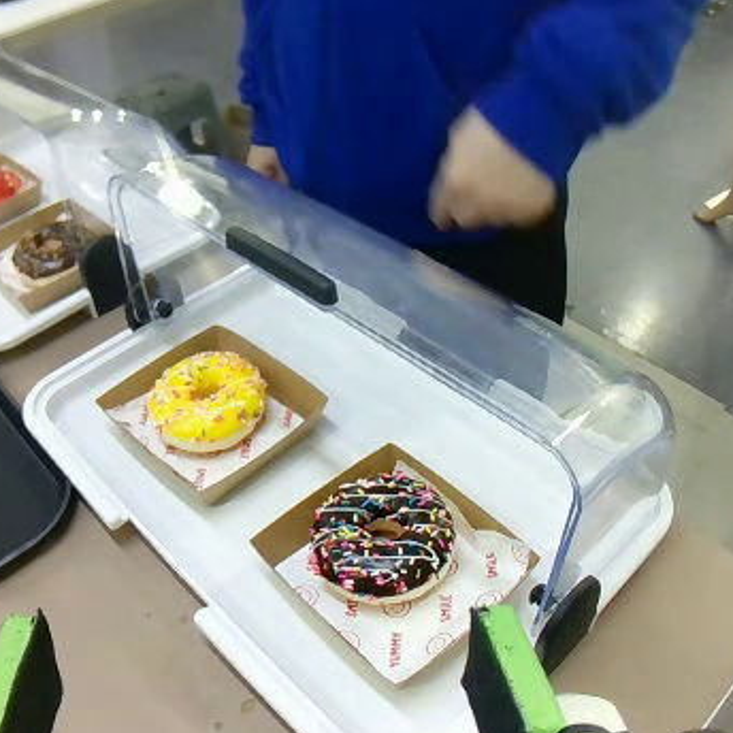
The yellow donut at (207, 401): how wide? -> The yellow donut at (207, 401): about 8.9 centimetres.
